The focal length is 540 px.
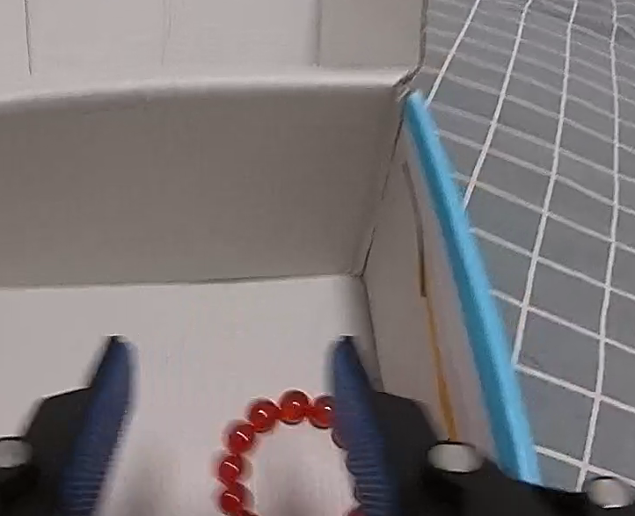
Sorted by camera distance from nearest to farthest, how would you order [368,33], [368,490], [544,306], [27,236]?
[368,490] < [27,236] < [368,33] < [544,306]

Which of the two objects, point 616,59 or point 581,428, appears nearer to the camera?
point 581,428

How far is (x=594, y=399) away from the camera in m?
0.244

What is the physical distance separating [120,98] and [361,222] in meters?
0.118

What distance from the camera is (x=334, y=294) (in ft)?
0.884

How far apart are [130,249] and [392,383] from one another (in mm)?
132

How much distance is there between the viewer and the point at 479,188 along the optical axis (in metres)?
0.324

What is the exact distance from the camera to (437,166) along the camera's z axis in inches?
6.46

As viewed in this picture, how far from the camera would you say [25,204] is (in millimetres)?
205

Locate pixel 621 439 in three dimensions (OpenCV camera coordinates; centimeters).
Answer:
(15.5, 9.2, 23.2)

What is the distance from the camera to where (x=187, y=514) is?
7.98 inches

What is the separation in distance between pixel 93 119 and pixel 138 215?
0.055 metres

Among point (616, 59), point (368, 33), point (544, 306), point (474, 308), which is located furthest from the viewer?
point (616, 59)

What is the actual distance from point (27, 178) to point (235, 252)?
10.0 cm

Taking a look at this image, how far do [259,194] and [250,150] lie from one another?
25 millimetres

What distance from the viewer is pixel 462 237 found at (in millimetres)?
150

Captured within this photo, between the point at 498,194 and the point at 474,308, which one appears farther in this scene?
the point at 498,194

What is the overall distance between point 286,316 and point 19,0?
1.034 feet

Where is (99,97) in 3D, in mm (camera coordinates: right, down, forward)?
(-74, -55, 169)

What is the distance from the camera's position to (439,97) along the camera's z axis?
0.379m

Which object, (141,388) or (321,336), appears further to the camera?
(321,336)

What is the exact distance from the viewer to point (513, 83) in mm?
404

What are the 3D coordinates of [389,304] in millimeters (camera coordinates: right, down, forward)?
(30, 19, 224)
